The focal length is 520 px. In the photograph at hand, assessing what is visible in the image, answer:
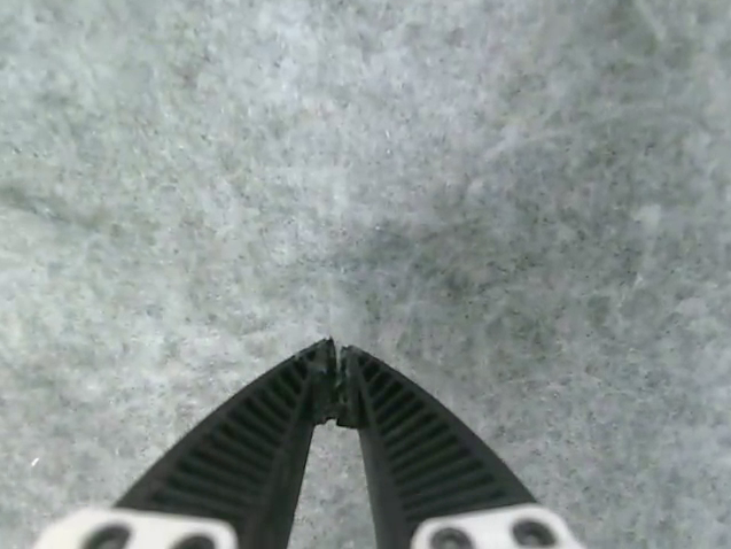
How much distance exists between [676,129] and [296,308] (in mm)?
108

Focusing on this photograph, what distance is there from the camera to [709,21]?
0.126 metres

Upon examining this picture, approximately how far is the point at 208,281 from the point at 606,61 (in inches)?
4.58

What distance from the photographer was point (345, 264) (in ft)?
0.450

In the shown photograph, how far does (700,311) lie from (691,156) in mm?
40

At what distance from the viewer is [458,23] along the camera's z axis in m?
0.131

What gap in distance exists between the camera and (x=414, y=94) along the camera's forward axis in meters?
0.133

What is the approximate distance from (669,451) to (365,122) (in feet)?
0.397

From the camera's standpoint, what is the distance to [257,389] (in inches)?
4.32

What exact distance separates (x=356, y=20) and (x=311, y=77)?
0.71 inches

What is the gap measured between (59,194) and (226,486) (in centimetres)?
9.6

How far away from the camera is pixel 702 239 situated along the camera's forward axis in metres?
0.133

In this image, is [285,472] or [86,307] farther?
[86,307]

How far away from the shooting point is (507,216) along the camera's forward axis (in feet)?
0.440

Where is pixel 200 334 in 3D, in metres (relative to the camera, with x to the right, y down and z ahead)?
(-0.044, 0.016, 0.140)

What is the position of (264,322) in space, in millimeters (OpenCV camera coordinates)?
(-27, 13, 139)

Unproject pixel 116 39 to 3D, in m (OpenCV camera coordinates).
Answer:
(-0.063, -0.060, 0.133)

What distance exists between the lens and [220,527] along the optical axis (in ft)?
0.241

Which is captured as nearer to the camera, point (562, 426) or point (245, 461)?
point (245, 461)

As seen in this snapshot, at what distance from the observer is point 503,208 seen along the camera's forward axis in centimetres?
13.4

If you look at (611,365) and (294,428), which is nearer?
(294,428)
